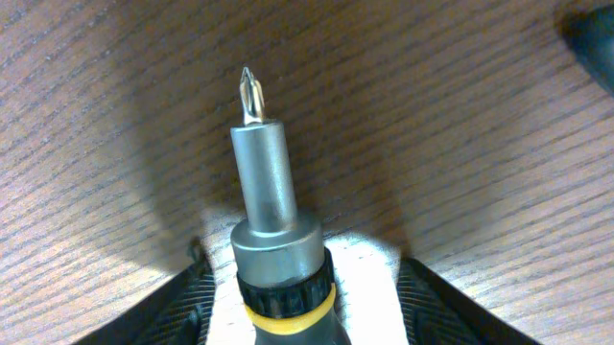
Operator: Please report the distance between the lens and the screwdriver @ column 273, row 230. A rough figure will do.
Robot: Approximately 0.07 m
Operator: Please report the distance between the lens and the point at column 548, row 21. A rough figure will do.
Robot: Approximately 0.07 m
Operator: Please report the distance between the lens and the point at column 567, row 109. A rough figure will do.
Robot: Approximately 0.08 m
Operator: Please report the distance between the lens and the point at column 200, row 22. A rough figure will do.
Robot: Approximately 0.07 m
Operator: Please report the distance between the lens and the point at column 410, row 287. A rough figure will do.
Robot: Approximately 0.09 m
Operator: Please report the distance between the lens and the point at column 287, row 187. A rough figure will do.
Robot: Approximately 0.07 m
